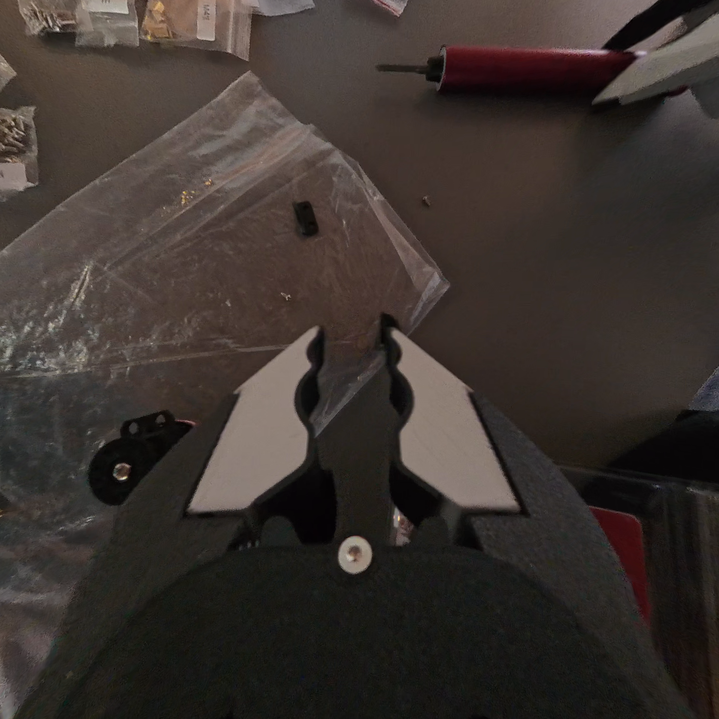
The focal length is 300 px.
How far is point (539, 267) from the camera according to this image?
0.568 ft

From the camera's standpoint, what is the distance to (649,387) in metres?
0.17

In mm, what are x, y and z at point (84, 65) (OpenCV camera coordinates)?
(-158, -169, 173)

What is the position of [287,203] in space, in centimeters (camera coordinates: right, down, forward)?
(-4.0, -8.7, 16.9)

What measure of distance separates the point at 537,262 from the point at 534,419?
8.9 cm

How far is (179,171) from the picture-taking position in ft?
0.55

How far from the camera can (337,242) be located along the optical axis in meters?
0.17

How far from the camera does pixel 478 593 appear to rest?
4.7cm

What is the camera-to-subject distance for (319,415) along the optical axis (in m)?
0.15

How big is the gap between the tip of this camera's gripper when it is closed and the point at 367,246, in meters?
0.05

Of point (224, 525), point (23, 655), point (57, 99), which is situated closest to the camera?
point (224, 525)

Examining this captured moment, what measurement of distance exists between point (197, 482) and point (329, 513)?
93 mm

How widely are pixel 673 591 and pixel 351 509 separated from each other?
0.12 metres

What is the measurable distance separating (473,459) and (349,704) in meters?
0.05

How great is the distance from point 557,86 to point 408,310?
173mm

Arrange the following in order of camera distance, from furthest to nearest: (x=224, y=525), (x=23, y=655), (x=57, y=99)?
(x=57, y=99), (x=23, y=655), (x=224, y=525)

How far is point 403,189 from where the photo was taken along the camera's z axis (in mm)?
175

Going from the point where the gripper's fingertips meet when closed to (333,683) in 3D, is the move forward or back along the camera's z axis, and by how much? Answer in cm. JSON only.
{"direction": "back", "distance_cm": 11.4}

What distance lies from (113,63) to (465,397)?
26.6 centimetres

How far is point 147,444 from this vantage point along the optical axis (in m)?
0.10

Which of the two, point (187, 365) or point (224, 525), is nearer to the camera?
point (224, 525)

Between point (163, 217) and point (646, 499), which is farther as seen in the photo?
point (163, 217)

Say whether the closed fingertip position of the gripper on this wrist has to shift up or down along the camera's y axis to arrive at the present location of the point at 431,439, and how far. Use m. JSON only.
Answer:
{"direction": "down", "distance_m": 0.035}

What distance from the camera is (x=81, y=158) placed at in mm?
164

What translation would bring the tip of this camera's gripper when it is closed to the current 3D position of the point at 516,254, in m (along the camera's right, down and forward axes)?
(0.090, -0.046, 0.021)

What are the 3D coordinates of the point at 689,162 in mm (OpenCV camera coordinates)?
(210, -125, 192)
